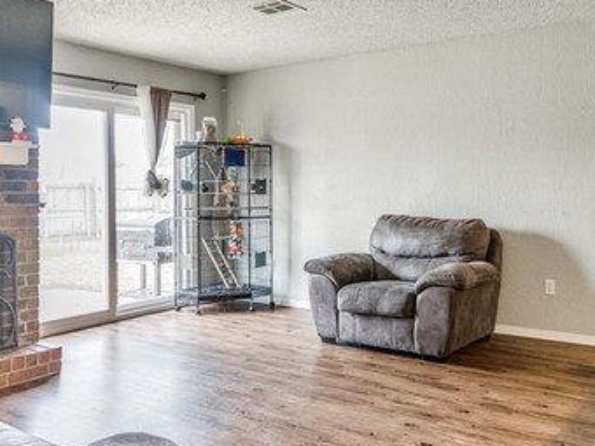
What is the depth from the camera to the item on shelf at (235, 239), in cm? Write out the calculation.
Edge pixels: (236, 220), (235, 259)
Actual size across the view ≈ 38.8 cm
Size in the image = √((236 - 235)² + (259 - 220)²) = 39 px
Focal length ≈ 560 px
Distance = focal length · actual size / size in the image = 560 · 38.8 / 39 = 557.1 cm
